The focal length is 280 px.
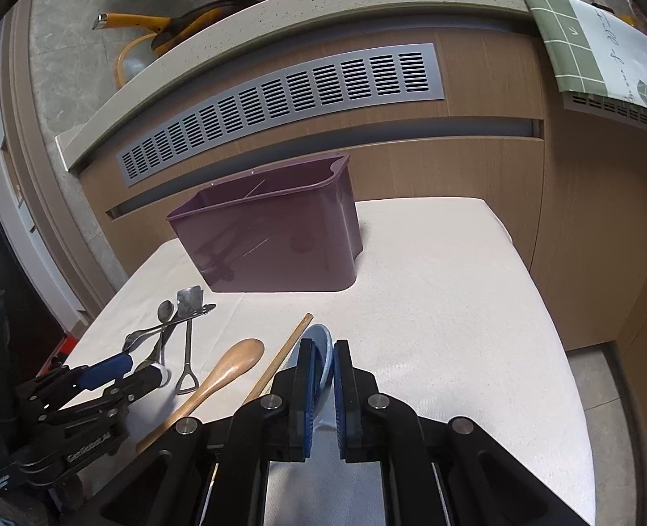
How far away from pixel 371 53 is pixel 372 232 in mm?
235

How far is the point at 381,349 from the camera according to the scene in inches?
7.42

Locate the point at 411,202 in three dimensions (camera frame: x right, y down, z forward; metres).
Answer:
(0.123, -0.086, 0.364)

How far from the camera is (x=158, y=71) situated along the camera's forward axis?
0.292 m

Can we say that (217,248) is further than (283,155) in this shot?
No

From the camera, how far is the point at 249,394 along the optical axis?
0.583ft

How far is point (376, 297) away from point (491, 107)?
0.972ft

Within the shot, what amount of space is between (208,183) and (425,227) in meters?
0.355

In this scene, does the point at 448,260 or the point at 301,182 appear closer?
the point at 448,260

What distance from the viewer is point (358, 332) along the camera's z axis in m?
0.207

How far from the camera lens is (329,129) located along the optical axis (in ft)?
1.127

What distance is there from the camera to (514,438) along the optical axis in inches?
4.12

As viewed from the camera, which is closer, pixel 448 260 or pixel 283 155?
pixel 448 260

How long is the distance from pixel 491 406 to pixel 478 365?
0.032 meters

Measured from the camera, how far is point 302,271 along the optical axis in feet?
0.811

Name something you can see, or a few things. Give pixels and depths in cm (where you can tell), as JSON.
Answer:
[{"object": "green checked towel", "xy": [593, 41]}, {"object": "pale blue spoon", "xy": [320, 345]}, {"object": "maroon utensil bin", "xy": [270, 237], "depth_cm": 23.2}]

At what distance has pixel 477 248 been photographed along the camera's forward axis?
253 mm

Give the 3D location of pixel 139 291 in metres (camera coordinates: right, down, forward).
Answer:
(-0.291, 0.042, 0.363)
